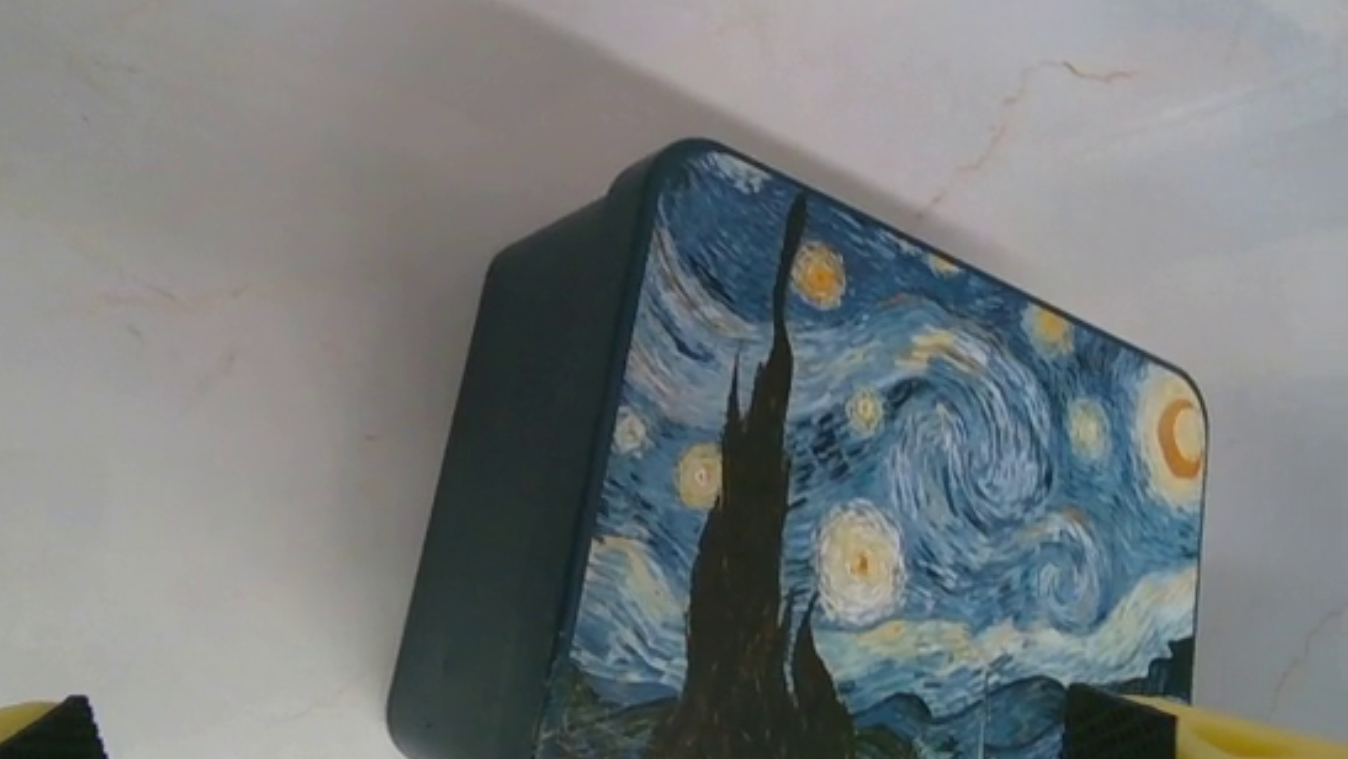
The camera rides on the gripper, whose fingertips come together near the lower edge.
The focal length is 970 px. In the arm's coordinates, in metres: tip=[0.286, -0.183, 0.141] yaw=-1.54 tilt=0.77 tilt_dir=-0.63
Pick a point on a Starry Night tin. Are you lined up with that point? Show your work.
Starry Night tin: at (802, 506)
Spot straight below the gripper: (268, 630)
Error right in the picture ≈ 0.075 m
Error up in the picture ≈ 0.025 m
Picture right, in the arm's axes = (cos(yaw), sin(yaw)) = (cos(-1.54), sin(-1.54)) = (0.031, -1.000)
Picture up, in the arm's axes = (-sin(yaw), cos(yaw)) = (1.000, 0.031)
Move = error right · picture right + error up · picture up = 0.075 · (0.031, -1.000) + 0.025 · (1.000, 0.031) = (0.027, -0.074) m
New position = tip + move = (0.286, -0.183) + (0.027, -0.074) = (0.313, -0.257) m
Distance to move = √(0.027² + (-0.074)²) = 0.079 m
Lined up (within 0.02 m)? 0.079 ≥ 0.02, so no
